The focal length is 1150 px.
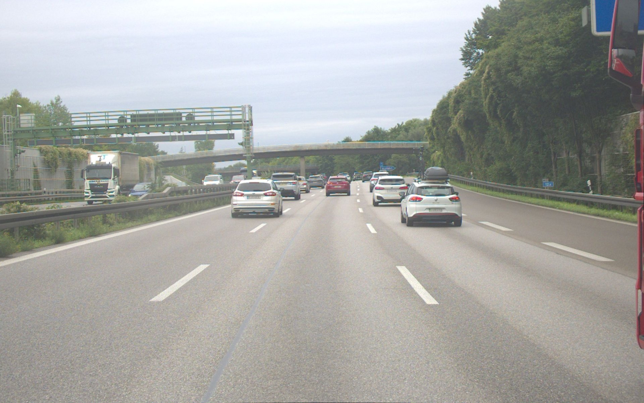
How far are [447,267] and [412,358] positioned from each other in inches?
387

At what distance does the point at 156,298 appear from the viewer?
1428 centimetres

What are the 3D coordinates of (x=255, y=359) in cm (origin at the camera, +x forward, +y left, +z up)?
(964, 54, -135)

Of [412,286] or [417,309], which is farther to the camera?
[412,286]

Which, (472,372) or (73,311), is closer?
(472,372)

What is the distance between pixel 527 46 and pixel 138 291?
51.9 metres

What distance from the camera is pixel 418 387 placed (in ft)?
28.1

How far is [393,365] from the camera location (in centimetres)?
939

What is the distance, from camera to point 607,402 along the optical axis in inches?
311

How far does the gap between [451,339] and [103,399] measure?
4053 mm

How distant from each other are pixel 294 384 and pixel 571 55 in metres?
48.5

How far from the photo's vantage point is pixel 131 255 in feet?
73.3

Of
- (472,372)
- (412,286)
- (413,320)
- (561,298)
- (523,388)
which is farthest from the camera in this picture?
(412,286)

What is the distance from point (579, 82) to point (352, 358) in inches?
1988

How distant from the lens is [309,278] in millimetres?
17633

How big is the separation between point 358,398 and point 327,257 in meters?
14.0

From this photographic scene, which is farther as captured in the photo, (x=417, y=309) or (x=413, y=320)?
(x=417, y=309)

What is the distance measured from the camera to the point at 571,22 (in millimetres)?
56238

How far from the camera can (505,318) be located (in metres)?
12.7

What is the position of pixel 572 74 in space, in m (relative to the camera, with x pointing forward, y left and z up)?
(55.17, -12.11, 5.85)

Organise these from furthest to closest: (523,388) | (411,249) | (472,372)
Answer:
(411,249) > (472,372) > (523,388)

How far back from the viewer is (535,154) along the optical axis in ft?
235

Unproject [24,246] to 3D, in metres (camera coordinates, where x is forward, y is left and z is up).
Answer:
(21.72, 5.58, -0.91)
